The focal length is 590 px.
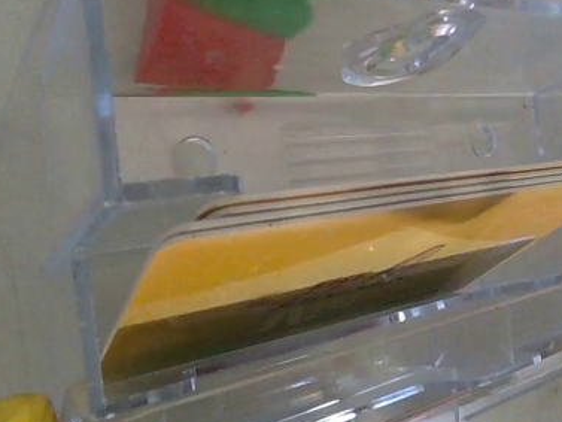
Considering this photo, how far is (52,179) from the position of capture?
14.0cm

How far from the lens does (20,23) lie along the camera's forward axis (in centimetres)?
13.9

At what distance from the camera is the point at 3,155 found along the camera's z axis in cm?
13.6

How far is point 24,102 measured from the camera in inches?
5.46

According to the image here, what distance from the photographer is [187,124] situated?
0.155 metres

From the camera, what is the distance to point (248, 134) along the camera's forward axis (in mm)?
163

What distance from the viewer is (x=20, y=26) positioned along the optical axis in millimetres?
139

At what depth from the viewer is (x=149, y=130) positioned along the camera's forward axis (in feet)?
0.492
